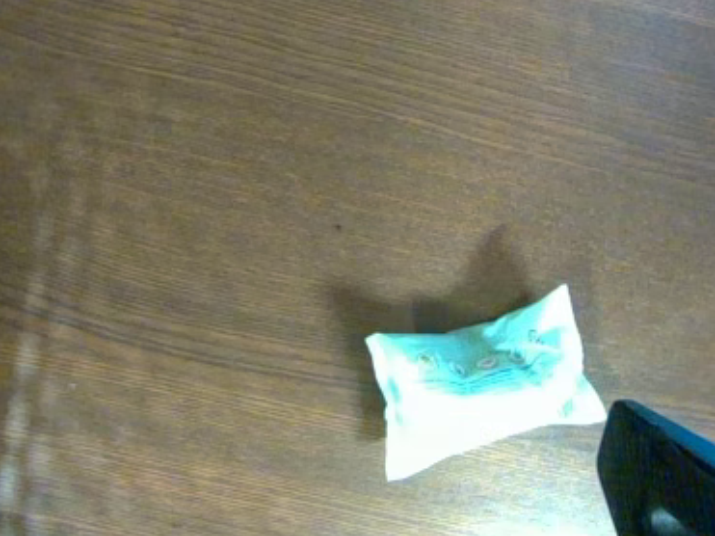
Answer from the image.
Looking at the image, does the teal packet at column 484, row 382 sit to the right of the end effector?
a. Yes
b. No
a
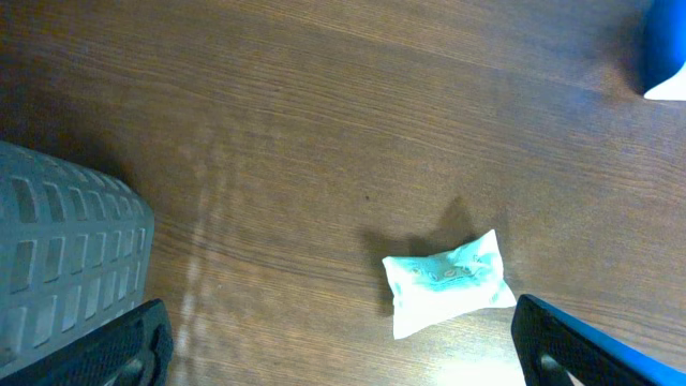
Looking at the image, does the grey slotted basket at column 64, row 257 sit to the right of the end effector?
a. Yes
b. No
b
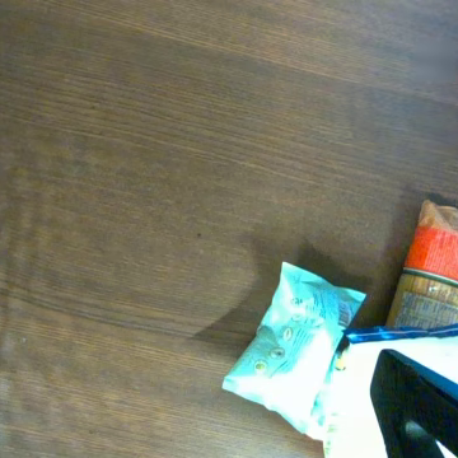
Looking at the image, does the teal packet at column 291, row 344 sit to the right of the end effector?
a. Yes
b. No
a
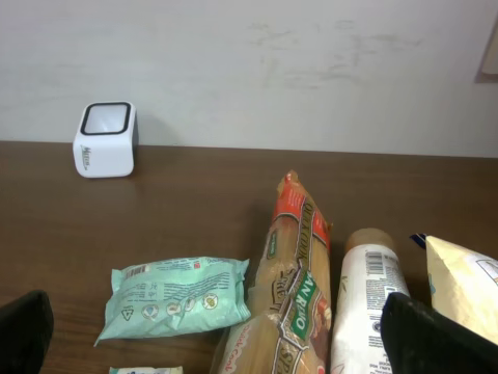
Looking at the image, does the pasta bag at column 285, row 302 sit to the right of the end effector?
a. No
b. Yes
b
